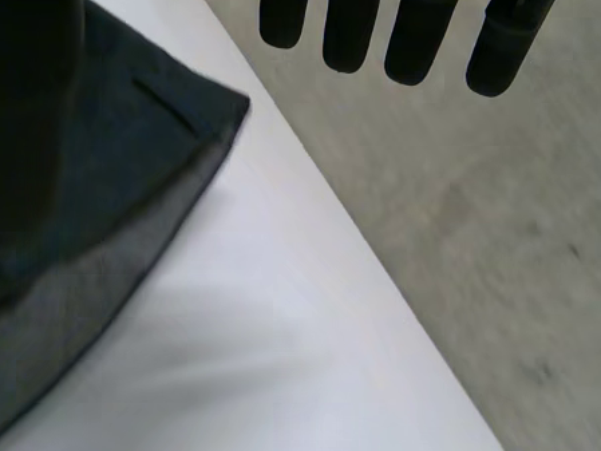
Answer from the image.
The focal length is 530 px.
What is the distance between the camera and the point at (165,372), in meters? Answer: roughly 0.266 m
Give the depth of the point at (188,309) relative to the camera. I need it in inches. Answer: roughly 12.2 in
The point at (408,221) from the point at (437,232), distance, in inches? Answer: roughly 1.4 in
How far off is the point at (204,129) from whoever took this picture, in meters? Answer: roughly 0.302 m
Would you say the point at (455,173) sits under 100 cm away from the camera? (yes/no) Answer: yes
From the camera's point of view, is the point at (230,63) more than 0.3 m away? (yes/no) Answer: yes
